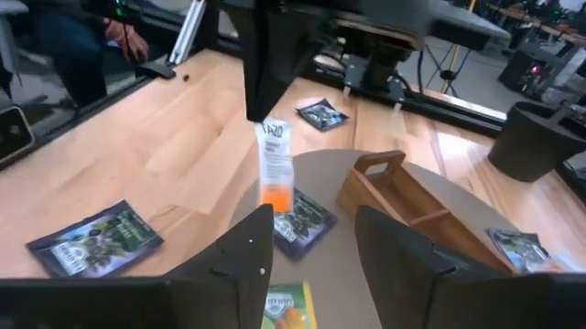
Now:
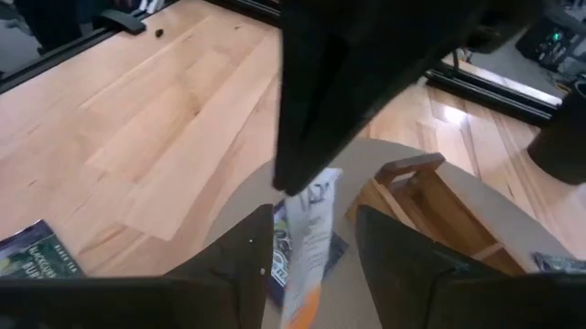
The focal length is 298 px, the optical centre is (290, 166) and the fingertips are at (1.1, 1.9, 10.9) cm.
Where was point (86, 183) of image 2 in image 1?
[147, 178]
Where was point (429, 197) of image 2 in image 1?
[399, 186]
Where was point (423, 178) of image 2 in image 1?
[392, 171]
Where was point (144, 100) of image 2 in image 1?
[180, 124]
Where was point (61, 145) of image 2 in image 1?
[127, 155]
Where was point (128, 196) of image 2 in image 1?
[176, 187]
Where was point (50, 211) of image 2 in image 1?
[126, 195]
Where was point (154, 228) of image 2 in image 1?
[197, 207]
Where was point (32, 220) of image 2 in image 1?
[117, 200]
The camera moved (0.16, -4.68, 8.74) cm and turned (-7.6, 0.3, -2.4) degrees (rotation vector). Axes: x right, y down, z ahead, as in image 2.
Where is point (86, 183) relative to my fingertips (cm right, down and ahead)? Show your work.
Match in image 1: (147, 178)
Lens distortion: small
Corrected for the turn = (147, 178) rotated by (7.6, -0.3, 2.4) degrees = (145, 132)
Disparity in x = 145 − 86 = 59 px
Pixels from centre = 145 − 290 = -145 px
Depth = (focal length × move right − pixels from centre × move ahead) ÷ disparity = (298 × 0.16 − (-145) × 8.74) ÷ 59 = (47.68 − (-1267.3)) ÷ 59 = 1314.98 ÷ 59 = 22.3 cm
Right of the camera ≈ -15.4 cm
Down from the camera ≈ 1.3 cm
From the fingertips = (right, down, depth) − fingertips = (-15.4, 1.3, 22.3) − (1.1, 1.9, 10.9) = (-16.5, -0.6, 11.4) cm
Between the fingers? no
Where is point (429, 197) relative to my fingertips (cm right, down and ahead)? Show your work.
Match in image 1: (399, 186)
Lens distortion: small
Corrected for the turn = (399, 186) rotated by (7.6, -0.3, 2.4) degrees = (397, 151)
Disparity in y = 151 − 197 = -46 px
Pixels from centre = 151 − 166 = -15 px
Depth = (focal length × move down − pixels from centre × move ahead) ÷ disparity = (298 × (-4.68) − (-15) × 8.74) ÷ (-46) = (-1394.64 − (-131.1)) ÷ (-46) = -1263.54 ÷ (-46) = 27.5 cm
Right of the camera = (x − centre x) × depth ÷ focal length = (429 − 290) × 27.5 ÷ 298 = 12.8 cm
Down from the camera = (y − centre y) × depth ÷ focal length = (197 − 166) × 27.5 ÷ 298 = 2.9 cm
From the fingertips = (right, down, depth) − fingertips = (12.8, 2.9, 27.5) − (1.1, 1.9, 10.9) = (11.7, 1.0, 16.6) cm
Between the fingers? no
